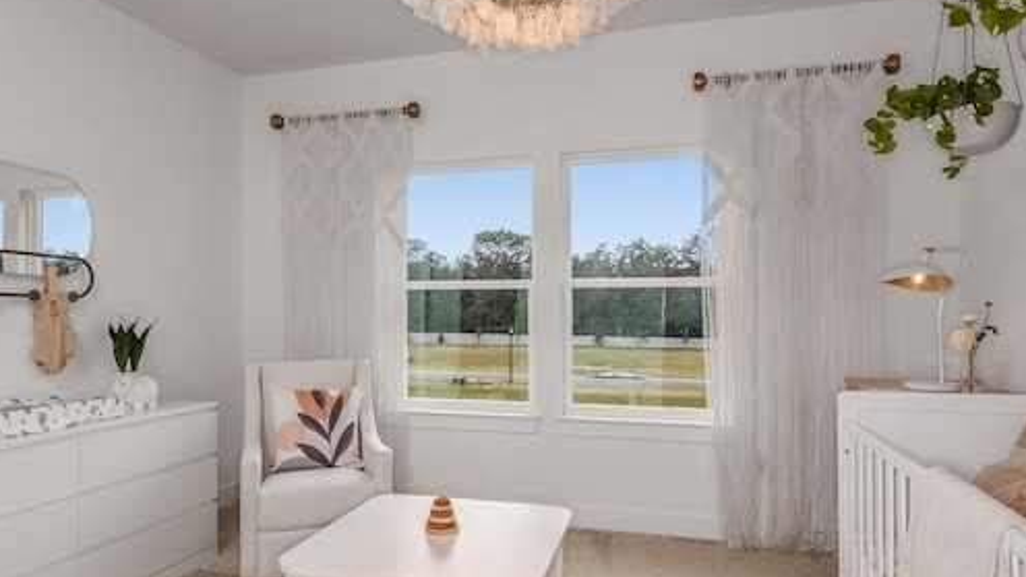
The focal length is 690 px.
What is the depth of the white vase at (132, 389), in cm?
299.4
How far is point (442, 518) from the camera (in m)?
1.99
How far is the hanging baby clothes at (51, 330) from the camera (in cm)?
288.3
